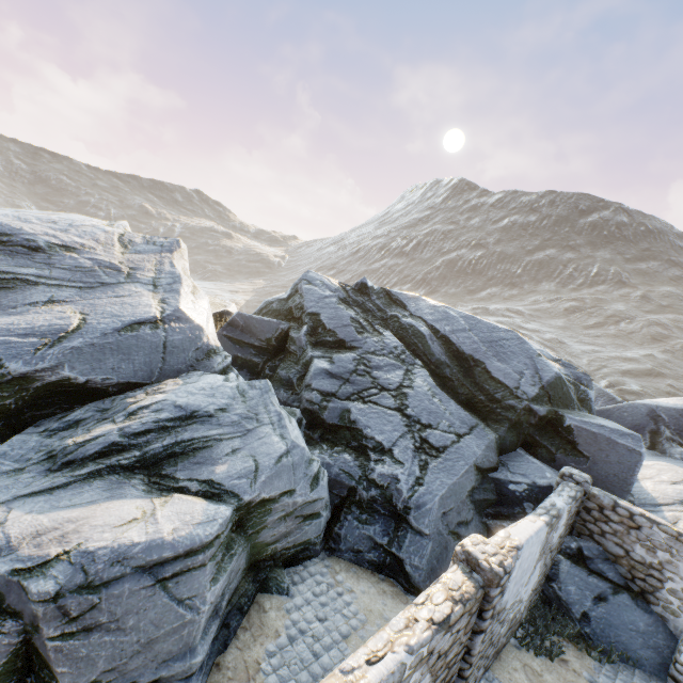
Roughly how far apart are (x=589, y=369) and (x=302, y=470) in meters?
37.9

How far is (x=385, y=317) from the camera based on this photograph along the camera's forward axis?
1508cm

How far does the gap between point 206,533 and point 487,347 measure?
1193cm

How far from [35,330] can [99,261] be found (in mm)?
4338

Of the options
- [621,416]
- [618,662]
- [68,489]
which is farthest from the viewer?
[621,416]

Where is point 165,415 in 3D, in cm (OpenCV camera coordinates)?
(-415, 175, 808)

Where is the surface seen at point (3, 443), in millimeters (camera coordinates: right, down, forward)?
(-7974, 2406, 8062)

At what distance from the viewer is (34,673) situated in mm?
4812

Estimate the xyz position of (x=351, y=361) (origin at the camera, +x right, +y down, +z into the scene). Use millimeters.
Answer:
(365, 710, 12281)

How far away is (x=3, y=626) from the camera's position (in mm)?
4613

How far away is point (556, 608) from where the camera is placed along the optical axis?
8.71 metres

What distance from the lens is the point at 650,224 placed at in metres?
74.8

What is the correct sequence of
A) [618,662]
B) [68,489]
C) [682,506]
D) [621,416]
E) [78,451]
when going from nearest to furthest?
[68,489]
[78,451]
[618,662]
[682,506]
[621,416]

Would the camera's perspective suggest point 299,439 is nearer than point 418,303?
Yes

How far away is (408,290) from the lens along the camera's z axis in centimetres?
7656

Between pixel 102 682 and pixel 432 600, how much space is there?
4754 millimetres

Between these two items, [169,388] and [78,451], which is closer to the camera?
[78,451]

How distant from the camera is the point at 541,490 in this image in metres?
10.6

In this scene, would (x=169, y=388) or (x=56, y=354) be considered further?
(x=169, y=388)

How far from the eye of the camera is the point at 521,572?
6578 millimetres

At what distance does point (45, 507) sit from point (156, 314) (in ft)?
19.1

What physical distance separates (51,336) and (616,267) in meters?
86.7

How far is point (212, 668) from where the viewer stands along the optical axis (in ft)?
19.1
